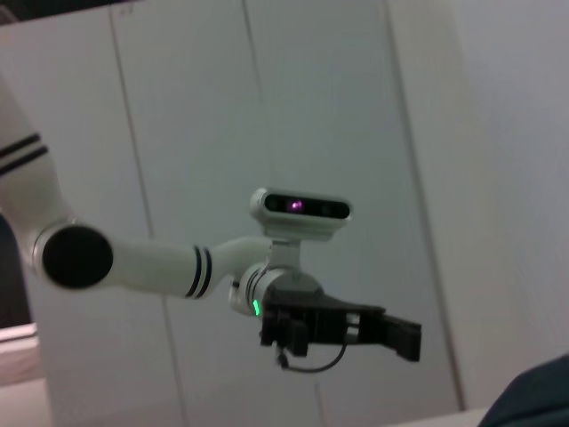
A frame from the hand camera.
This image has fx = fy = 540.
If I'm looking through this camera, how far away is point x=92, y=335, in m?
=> Depth: 1.455 m.
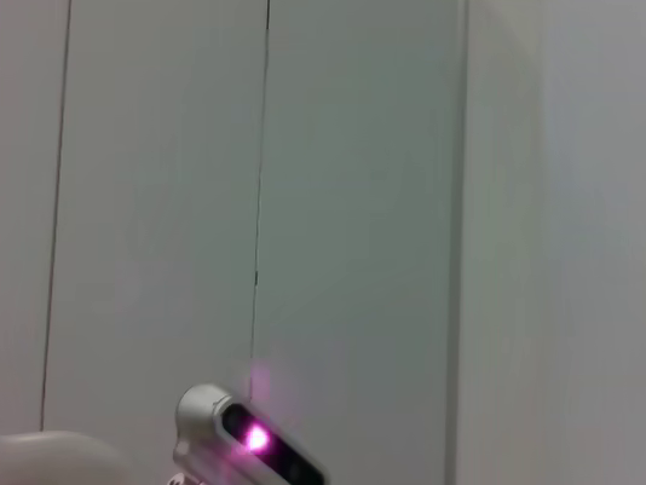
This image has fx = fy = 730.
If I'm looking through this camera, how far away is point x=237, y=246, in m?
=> Depth: 1.312 m.
